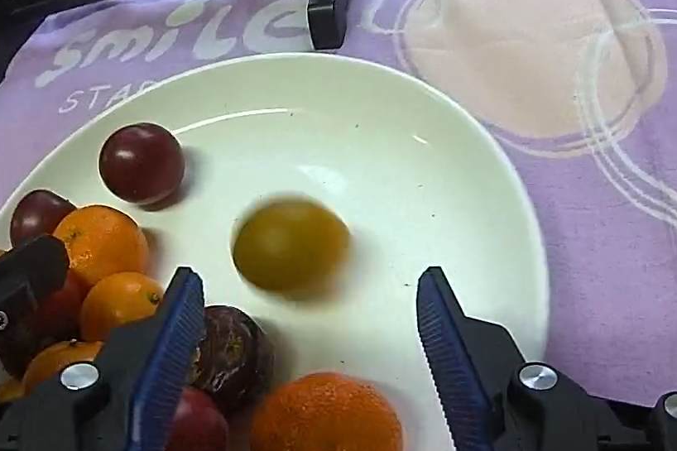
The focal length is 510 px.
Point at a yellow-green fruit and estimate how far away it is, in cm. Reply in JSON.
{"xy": [290, 247], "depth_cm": 16.9}
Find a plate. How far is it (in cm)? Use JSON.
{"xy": [475, 166], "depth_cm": 18.6}
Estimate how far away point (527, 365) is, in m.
0.079
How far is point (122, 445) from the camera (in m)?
0.064
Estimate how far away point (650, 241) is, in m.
0.165
